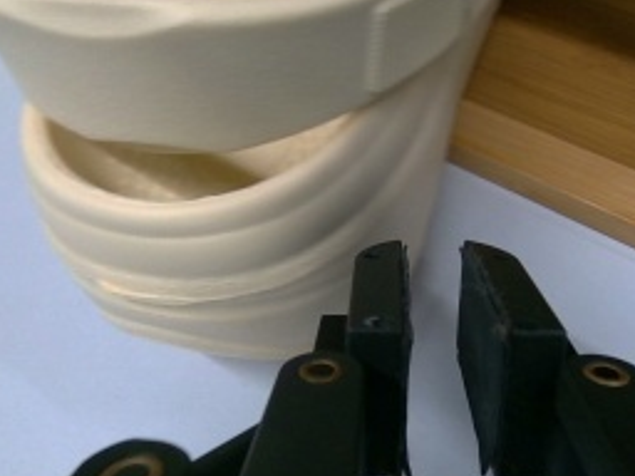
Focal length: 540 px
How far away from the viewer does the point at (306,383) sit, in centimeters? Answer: 6.6 centimeters.
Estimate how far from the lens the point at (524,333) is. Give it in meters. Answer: Estimated at 0.069 meters.
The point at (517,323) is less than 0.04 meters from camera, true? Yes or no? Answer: no
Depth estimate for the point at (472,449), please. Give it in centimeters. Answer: It's about 12.6 centimeters away.
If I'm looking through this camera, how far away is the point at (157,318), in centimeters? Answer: It's roughly 11.0 centimeters from the lens.
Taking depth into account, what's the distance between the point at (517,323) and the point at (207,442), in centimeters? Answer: Somewhere around 9.2 centimeters.
